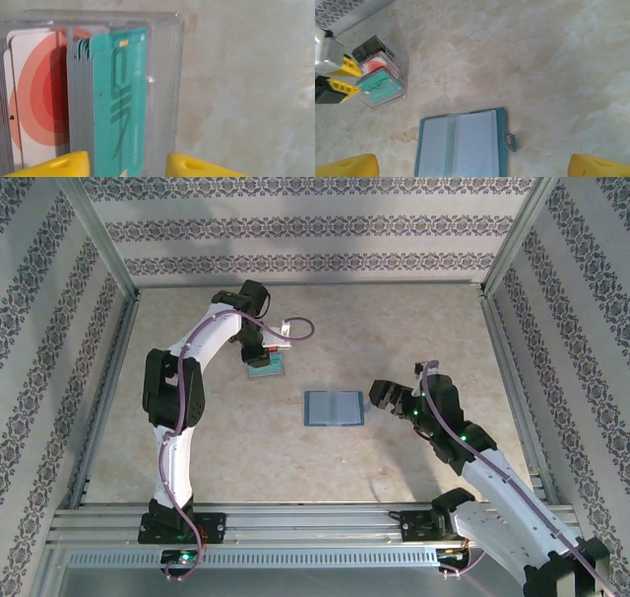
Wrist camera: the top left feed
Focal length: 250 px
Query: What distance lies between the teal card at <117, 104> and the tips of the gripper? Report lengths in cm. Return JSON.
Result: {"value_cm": 3.2}
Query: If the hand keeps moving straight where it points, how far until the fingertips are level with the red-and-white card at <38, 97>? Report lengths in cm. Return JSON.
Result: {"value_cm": 1.5}
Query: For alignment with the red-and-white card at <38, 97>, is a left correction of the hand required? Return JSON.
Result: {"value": true}
